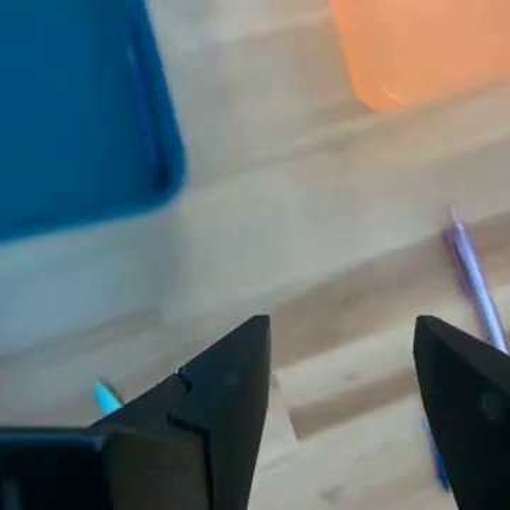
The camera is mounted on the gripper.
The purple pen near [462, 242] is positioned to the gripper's right.
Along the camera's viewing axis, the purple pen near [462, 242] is eleven inches out.
